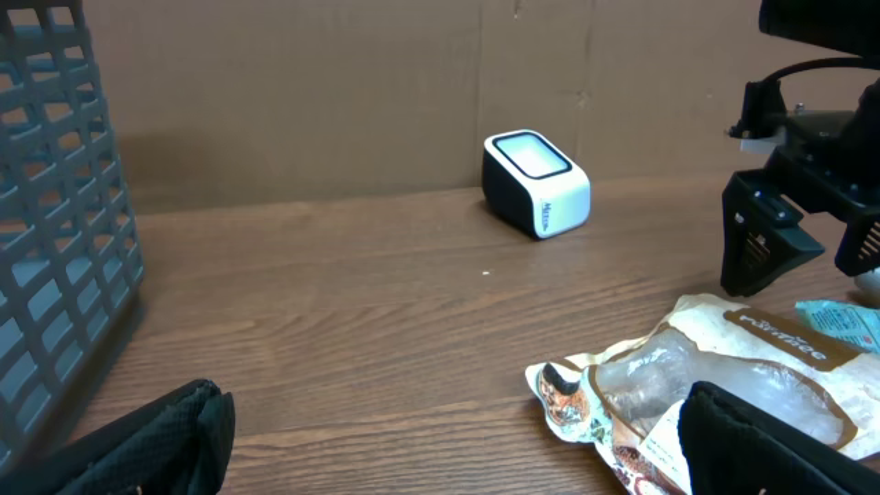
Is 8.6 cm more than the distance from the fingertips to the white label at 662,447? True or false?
False
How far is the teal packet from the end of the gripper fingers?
38.2 cm
